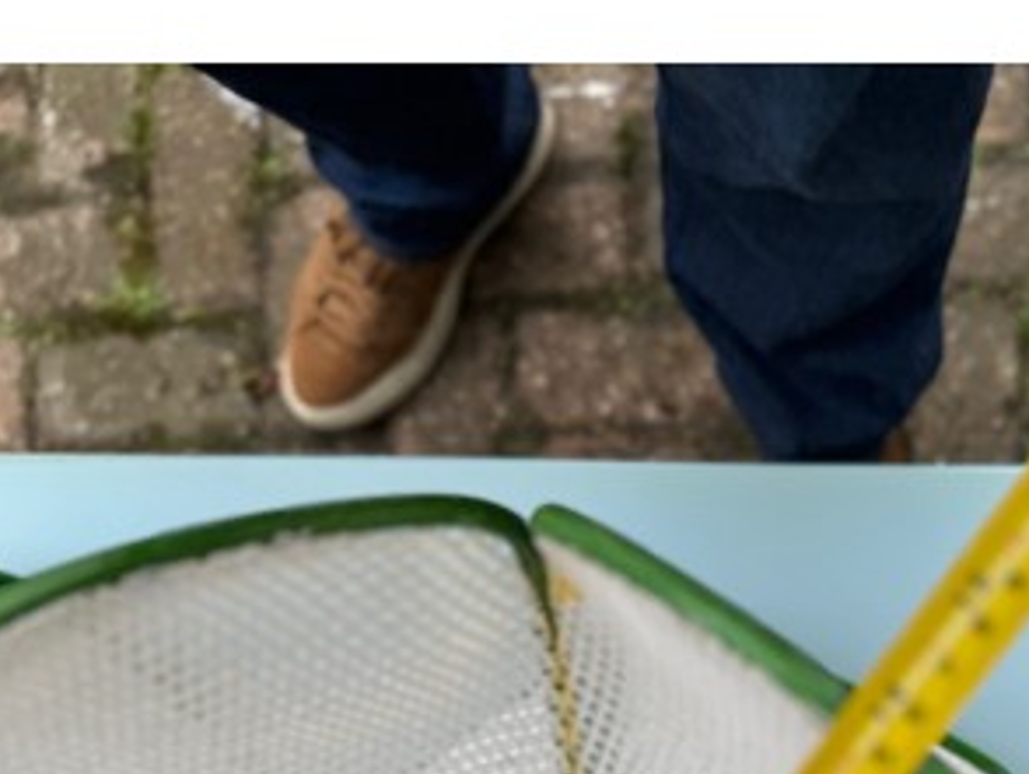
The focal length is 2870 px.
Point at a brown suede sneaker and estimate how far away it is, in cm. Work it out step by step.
Pixel: (379, 313)
Edge pixels: (288, 408), (551, 117)
Span in the image = √((551 - 288)² + (408 - 117)²) = 392 px
Actual span ≈ 28.7 cm
Depth = focal length · actual span / span in the image = 2870 · 28.7 / 392 = 210.1 cm
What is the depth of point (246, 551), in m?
1.389
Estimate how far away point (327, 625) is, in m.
1.438
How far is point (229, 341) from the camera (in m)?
2.169
